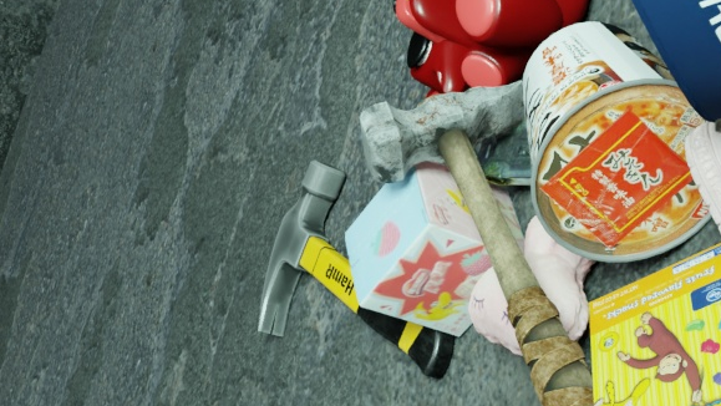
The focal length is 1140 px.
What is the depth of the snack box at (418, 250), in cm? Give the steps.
Opposite edges: (432, 163), (433, 329)
Real size ≈ 12.2 cm
Size in the image = √((433 - 432)² + (329 - 163)²) = 166 px
Depth = focal length × real size / size in the image = 1140 × 12.2 / 166 = 83.8 cm
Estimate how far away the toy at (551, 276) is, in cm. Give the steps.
Opposite edges: (584, 257), (511, 352)
Real size ≈ 8.1 cm
Size in the image = √((584 - 511)² + (352 - 257)²) = 120 px
Depth = focal length × real size / size in the image = 1140 × 8.1 / 120 = 77.0 cm
